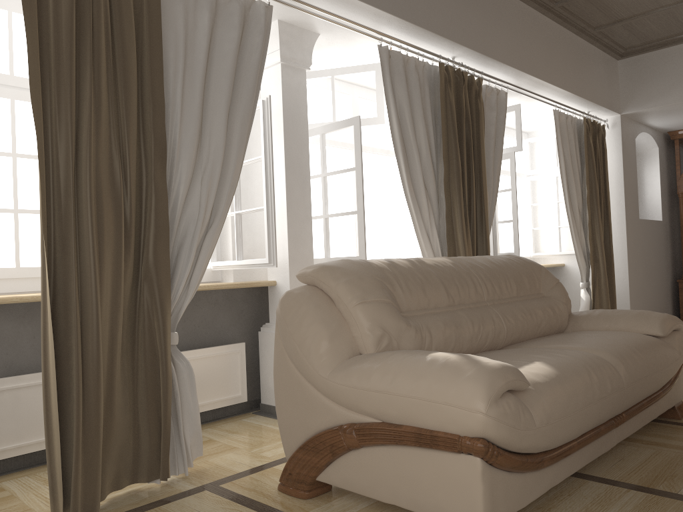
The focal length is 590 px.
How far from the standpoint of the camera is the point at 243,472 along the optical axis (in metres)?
2.55

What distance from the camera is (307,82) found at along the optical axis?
14.1 ft

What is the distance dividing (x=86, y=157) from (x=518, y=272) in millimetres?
2203

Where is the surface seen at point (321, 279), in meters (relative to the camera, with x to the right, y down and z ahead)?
(-0.08, 0.09, 2.37)

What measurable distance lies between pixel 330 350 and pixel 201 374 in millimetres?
1373

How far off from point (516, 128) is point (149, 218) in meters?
3.74

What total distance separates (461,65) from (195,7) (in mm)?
2070

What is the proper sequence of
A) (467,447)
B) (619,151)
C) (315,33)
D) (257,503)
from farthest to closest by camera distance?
1. (619,151)
2. (315,33)
3. (257,503)
4. (467,447)

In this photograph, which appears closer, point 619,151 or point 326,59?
point 326,59

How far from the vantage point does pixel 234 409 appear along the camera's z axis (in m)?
3.58

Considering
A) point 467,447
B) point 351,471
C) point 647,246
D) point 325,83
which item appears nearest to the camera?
point 467,447

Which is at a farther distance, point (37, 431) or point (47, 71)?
point (37, 431)

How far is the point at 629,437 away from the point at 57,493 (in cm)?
248

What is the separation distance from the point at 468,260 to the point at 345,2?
5.06 feet

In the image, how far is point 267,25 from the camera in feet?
9.68

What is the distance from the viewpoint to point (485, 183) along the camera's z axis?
4201 mm

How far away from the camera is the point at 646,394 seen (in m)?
2.62

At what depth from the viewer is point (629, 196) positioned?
6.13 meters

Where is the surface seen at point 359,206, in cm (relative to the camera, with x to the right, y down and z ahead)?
(11, -31, 364)

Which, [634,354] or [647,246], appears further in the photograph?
[647,246]

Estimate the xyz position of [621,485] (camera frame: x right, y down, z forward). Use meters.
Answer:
(1.06, 0.87, 2.24)

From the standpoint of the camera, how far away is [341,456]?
210 centimetres

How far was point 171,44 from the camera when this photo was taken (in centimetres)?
256
